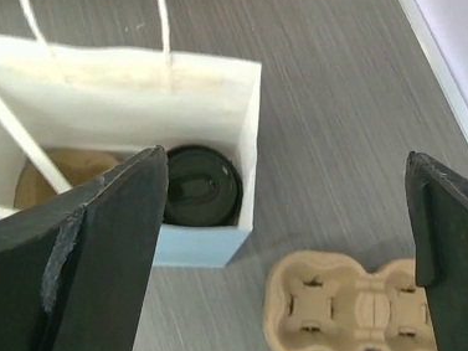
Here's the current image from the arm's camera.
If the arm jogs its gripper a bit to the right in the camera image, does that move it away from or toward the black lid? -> Away from
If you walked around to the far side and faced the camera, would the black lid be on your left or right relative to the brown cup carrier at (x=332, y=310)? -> Right
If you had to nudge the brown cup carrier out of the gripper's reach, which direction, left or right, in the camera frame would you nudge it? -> Right
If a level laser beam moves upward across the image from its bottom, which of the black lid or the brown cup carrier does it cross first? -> The brown cup carrier
